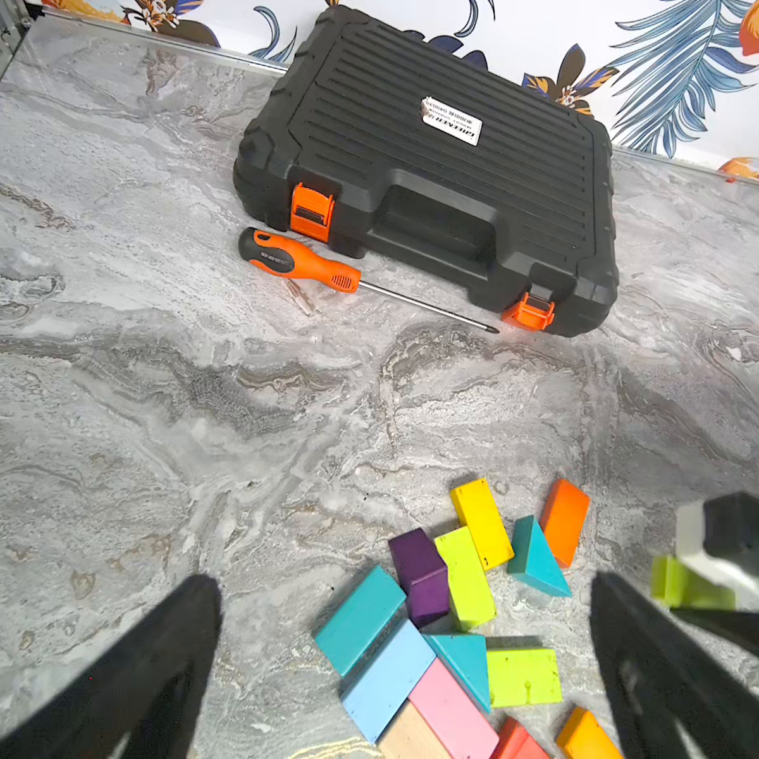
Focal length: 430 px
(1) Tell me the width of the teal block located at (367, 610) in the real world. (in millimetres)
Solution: About 30 mm
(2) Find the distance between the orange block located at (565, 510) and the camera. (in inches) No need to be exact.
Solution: About 14 in
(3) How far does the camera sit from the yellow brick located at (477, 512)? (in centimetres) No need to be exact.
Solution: About 34 cm
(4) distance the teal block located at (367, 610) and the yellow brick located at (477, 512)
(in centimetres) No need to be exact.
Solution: About 11 cm
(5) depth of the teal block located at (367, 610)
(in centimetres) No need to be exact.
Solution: About 29 cm
